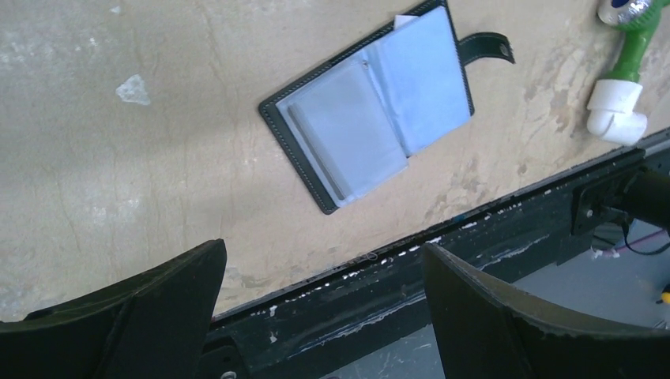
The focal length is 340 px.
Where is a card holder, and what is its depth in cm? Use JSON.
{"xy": [361, 114], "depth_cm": 24.7}
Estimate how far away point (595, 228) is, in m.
0.448
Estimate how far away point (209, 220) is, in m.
0.243
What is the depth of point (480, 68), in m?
0.288
